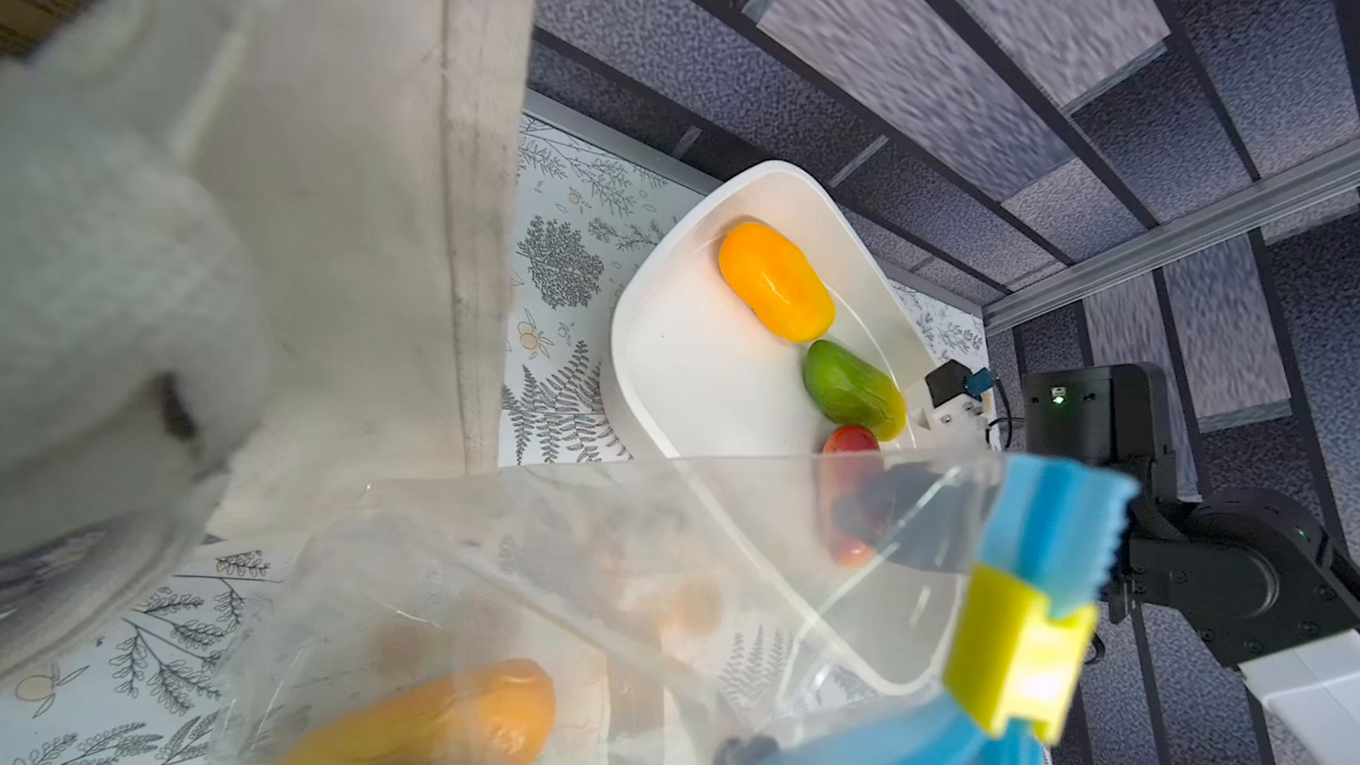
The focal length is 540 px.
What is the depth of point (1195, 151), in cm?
54.4
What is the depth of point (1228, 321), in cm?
61.9
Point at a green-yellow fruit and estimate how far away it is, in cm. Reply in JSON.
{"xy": [856, 393], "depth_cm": 48.1}
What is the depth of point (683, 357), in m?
0.428
